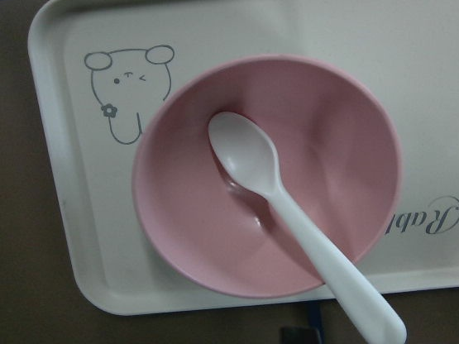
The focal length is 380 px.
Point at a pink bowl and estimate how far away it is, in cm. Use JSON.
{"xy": [213, 230], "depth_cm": 22.7}
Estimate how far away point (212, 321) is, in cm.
28.7
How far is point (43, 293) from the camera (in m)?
0.285
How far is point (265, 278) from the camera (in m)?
0.218
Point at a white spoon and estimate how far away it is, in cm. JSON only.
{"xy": [245, 151], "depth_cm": 23.8}
